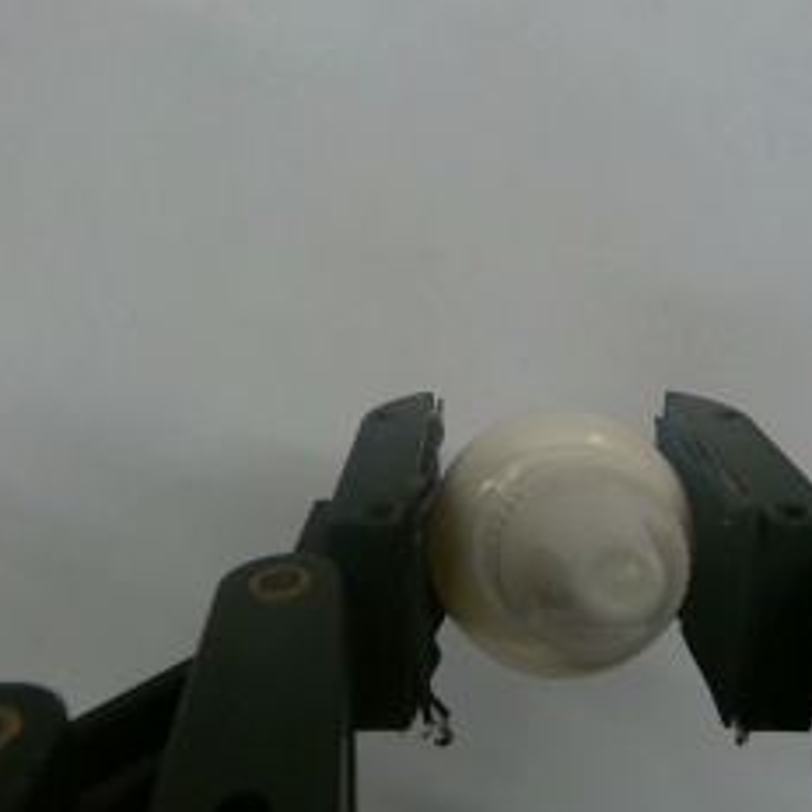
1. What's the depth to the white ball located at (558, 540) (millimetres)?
~79 millimetres
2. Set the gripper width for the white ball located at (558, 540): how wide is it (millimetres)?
~28 millimetres
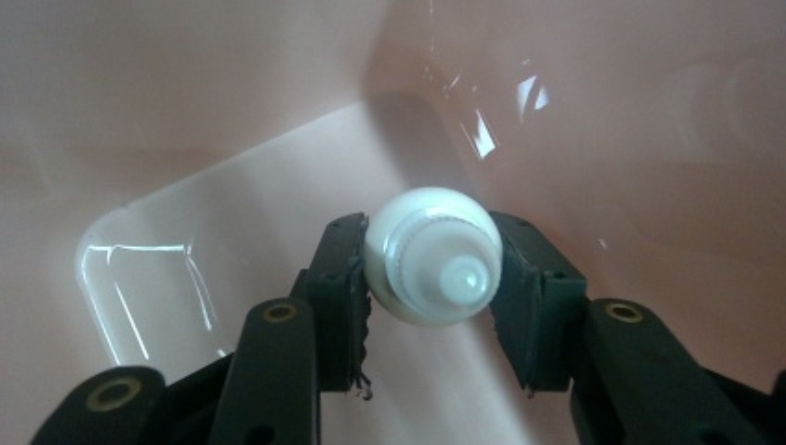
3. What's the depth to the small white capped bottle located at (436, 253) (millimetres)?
~78 millimetres
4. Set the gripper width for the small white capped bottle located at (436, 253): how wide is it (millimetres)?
~28 millimetres
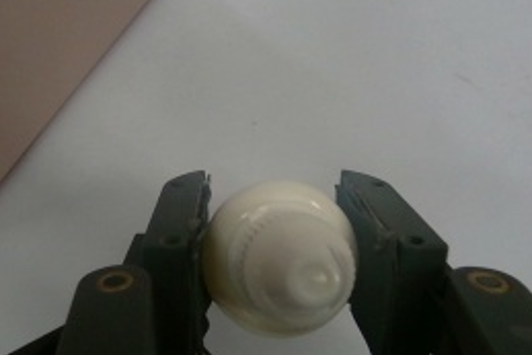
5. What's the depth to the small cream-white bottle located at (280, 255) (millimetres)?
~78 millimetres
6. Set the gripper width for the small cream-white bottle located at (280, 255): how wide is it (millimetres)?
~28 millimetres
